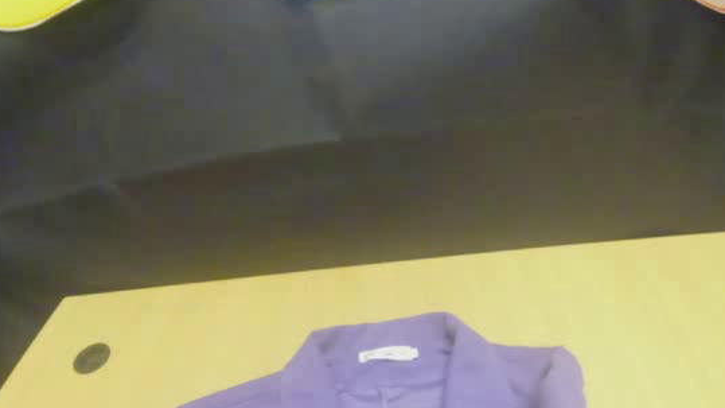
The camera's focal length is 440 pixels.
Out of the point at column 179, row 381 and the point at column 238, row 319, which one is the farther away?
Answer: The point at column 238, row 319.
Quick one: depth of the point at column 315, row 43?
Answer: Around 41.5 centimetres.
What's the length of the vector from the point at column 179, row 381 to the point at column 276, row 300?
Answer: Around 16.3 centimetres.
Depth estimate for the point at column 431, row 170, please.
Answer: Around 48.1 centimetres.
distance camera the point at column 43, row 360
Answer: Around 41.8 centimetres.
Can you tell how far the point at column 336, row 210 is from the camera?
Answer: Around 50.8 centimetres.
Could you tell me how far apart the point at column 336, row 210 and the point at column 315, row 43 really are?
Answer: Around 21.7 centimetres.
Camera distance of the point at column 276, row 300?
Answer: Around 49.8 centimetres.
